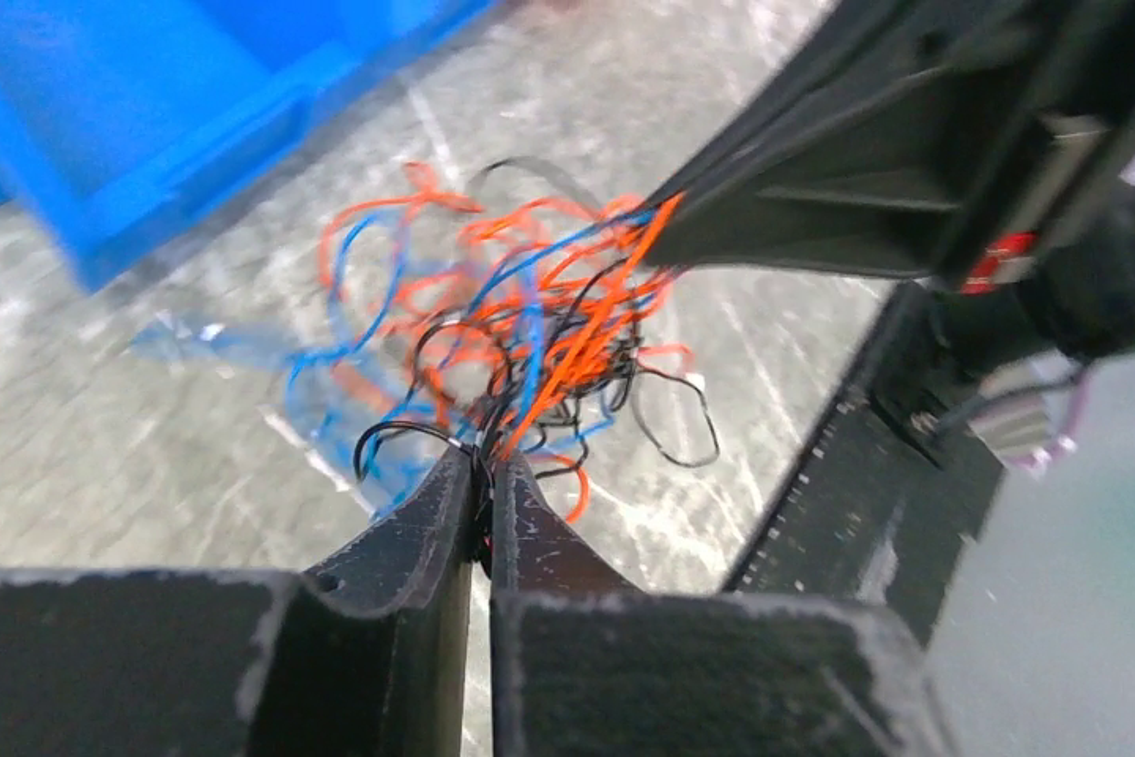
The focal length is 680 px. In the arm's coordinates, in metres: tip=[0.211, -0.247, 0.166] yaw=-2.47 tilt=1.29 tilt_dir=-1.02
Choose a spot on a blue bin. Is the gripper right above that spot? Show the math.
Blue bin: pixel (103, 109)
Going straight down, the gripper lands at: (365, 552)
Gap right in the picture ≈ -0.133 m
Gap up in the picture ≈ 0.180 m
Picture right, in the arm's axes = (cos(yaw), sin(yaw)) = (cos(-2.47), sin(-2.47)) = (-0.783, -0.622)
Picture up, in the arm's axes = (-sin(yaw), cos(yaw)) = (0.622, -0.783)
Move = gap right · picture right + gap up · picture up = -0.133 · (-0.783, -0.622) + 0.180 · (0.622, -0.783) = (0.216, -0.058) m
Goal = tip + move = (0.211, -0.247) + (0.216, -0.058) = (0.427, -0.305) m
Length of the move = √(0.216² + (-0.058)²) = 0.224 m
Lined up (within 0.02 m)? 0.224 ≥ 0.02, so no
